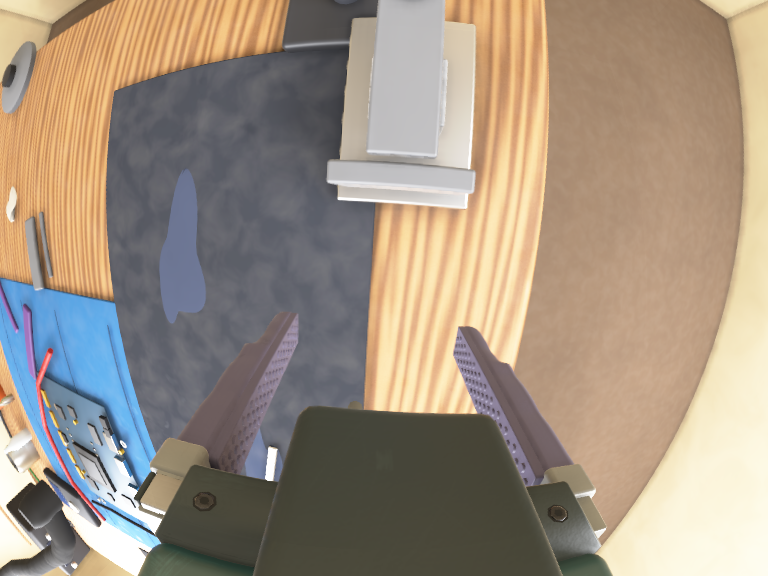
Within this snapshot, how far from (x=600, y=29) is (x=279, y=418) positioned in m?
1.578

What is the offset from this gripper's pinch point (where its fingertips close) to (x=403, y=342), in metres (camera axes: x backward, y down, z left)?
(-0.245, 0.044, -0.028)

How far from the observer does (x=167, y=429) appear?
496 millimetres

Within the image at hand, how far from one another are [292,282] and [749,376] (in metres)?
1.836

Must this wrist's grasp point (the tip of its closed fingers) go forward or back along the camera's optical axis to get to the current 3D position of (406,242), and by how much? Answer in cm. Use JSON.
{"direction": "forward", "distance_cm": 21.3}

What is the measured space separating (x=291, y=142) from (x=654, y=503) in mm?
2370

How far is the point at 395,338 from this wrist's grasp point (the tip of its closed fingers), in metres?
0.249

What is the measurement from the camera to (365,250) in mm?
379

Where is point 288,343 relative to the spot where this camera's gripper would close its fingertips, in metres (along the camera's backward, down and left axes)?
(0.024, 0.001, 0.039)

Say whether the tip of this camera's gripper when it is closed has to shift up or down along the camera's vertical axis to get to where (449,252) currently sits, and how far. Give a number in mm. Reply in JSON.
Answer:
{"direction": "up", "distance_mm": 65}

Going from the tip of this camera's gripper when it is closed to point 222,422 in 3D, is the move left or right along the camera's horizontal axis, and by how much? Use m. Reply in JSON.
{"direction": "left", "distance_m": 0.041}

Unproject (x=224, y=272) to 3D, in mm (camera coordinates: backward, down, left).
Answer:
(-402, -20, 209)

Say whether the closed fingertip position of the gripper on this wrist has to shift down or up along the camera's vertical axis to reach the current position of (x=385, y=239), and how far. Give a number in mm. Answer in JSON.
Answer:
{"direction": "up", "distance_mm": 80}

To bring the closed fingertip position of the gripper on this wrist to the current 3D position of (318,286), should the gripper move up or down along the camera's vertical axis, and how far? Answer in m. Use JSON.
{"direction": "up", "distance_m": 0.025}

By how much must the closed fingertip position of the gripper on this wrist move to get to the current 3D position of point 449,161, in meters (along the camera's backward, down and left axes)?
(-0.157, -0.155, -0.071)

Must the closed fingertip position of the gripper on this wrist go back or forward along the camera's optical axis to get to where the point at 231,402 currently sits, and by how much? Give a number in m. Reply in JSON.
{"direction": "back", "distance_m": 0.078}

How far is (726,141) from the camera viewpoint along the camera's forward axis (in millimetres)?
829

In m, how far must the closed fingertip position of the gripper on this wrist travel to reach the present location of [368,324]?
0.245

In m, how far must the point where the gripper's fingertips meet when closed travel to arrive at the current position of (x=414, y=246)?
0.228

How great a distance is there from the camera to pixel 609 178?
0.967 m
